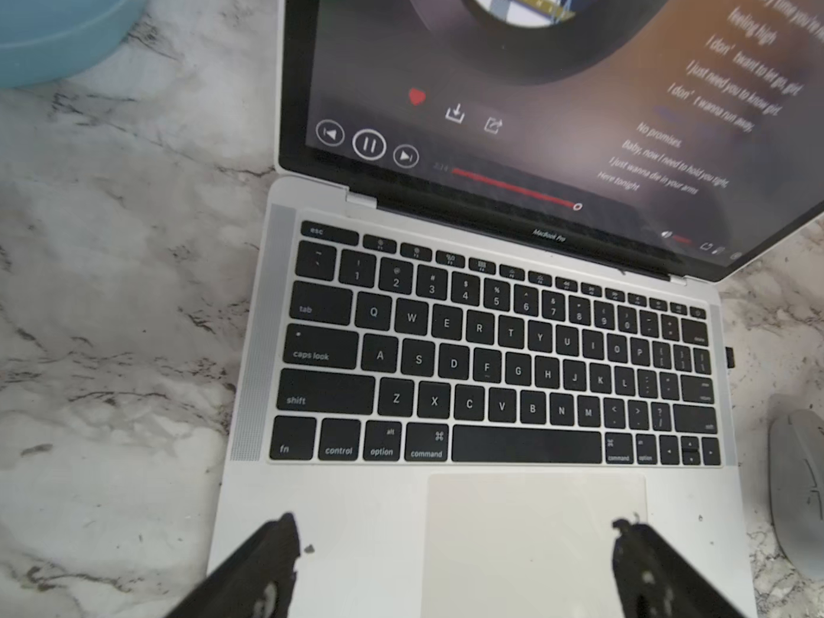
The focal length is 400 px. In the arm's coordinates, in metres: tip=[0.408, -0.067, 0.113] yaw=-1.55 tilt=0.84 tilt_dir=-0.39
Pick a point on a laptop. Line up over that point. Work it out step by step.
Laptop: pixel (562, 133)
Spot straight below the gripper: (370, 494)
Error right in the picture ≈ 0.062 m
Error up in the picture ≈ 0.146 m
Picture right, in the arm's axes = (cos(yaw), sin(yaw)) = (cos(-1.55), sin(-1.55)) = (0.021, -1.000)
Picture up, in the arm's axes = (-sin(yaw), cos(yaw)) = (1.000, 0.021)
Move = error right × picture right + error up × picture up = 0.062 × (0.021, -1.000) + 0.146 × (1.000, 0.021) = (0.147, -0.059) m
Target = tip + move = (0.408, -0.067) + (0.147, -0.059) = (0.555, -0.126) m
Length of the move = √(0.147² + (-0.059)²) = 0.158 m
Lined up before moving (within 0.02 m)? 0.158 ≥ 0.02, so no
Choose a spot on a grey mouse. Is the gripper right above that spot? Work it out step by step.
Grey mouse: pixel (817, 492)
Spot straight below the gripper: (370, 494)
Error right in the picture ≈ 0.310 m
Error up in the picture ≈ -0.011 m
Picture right, in the arm's axes = (cos(yaw), sin(yaw)) = (cos(-1.55), sin(-1.55)) = (0.021, -1.000)
Picture up, in the arm's axes = (-sin(yaw), cos(yaw)) = (1.000, 0.021)
Move = error right × picture right + error up × picture up = 0.310 × (0.021, -1.000) + (-0.011) × (1.000, 0.021) = (-0.004, -0.310) m
Target = tip + move = (0.408, -0.067) + (-0.004, -0.310) = (0.404, -0.377) m
Length of the move = √((-0.004)² + (-0.310)²) = 0.310 m
Lined up (within 0.02 m)? 0.310 ≥ 0.02, so no
